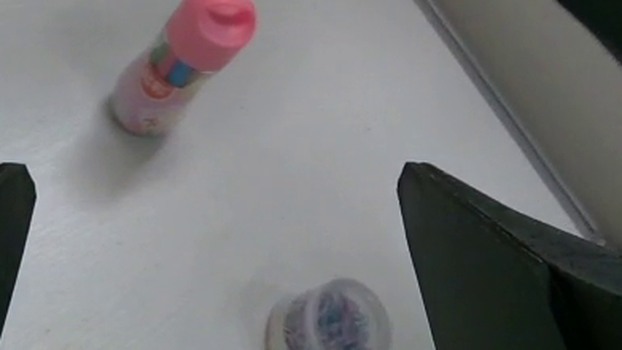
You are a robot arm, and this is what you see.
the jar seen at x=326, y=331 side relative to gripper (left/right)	Right.
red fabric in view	No.
